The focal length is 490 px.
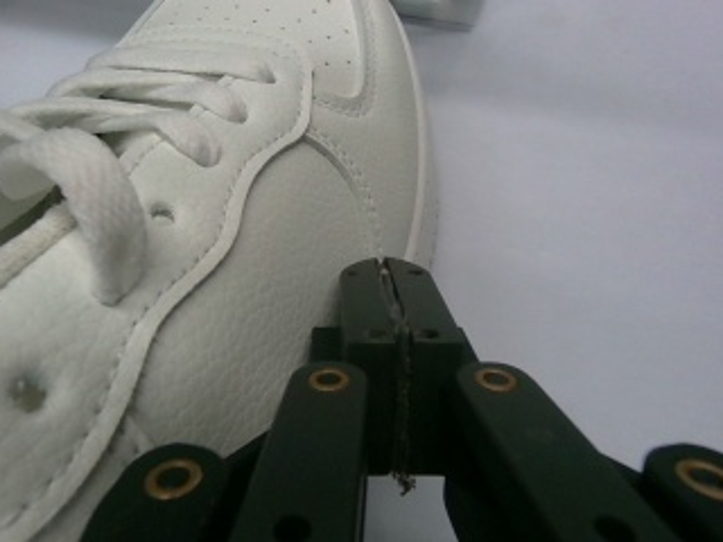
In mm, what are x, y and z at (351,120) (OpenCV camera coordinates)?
(-3, -40, 132)

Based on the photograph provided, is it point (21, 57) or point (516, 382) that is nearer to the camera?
point (516, 382)

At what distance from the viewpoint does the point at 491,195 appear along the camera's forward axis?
16.9 centimetres

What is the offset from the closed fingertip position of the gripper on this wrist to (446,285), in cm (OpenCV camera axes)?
(2.3, -0.2, 4.5)

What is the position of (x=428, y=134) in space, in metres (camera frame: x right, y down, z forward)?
(0.024, -0.050, 0.182)

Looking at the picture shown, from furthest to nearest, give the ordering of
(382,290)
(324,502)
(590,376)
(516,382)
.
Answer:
1. (590,376)
2. (382,290)
3. (516,382)
4. (324,502)

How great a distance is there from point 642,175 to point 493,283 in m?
0.063

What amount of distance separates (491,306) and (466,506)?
0.293 ft

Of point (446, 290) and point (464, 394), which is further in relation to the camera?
point (446, 290)

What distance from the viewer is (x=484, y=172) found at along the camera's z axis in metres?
0.173

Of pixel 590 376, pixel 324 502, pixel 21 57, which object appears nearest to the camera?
pixel 324 502

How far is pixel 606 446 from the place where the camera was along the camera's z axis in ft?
0.441

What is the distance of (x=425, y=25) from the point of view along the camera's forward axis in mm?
204

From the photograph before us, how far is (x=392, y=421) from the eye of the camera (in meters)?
0.079

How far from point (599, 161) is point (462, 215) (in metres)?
0.050

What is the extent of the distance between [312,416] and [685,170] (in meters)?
0.160

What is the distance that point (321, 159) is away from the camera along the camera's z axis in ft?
0.380

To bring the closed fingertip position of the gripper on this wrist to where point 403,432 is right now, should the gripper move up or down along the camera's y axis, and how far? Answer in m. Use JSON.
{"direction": "down", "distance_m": 0.019}

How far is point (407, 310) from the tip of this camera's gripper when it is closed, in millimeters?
26

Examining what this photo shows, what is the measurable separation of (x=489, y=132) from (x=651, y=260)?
6.8cm

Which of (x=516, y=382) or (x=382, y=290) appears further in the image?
(x=382, y=290)

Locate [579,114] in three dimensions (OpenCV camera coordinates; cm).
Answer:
(7.7, -5.6, 17.8)

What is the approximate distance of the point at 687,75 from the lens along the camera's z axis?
179 mm

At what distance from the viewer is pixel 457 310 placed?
15.4 centimetres

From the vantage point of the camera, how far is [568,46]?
19.1cm

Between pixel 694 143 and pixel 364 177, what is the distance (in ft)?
0.389

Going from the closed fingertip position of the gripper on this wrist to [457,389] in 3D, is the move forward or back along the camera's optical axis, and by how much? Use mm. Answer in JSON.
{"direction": "back", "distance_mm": 41}
